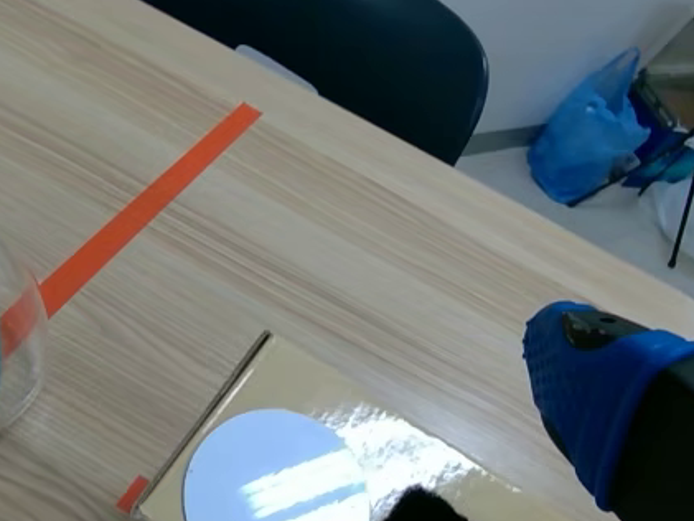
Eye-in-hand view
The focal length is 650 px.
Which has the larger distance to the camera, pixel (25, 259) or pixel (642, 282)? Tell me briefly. Pixel (642, 282), I'd say.
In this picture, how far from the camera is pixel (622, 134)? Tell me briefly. 176.4 centimeters or so.
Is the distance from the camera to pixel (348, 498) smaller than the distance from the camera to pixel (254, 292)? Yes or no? yes
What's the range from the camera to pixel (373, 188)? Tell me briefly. Roughly 53.9 centimeters from the viewpoint.
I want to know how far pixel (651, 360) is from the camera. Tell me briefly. That's 8.3 centimeters.
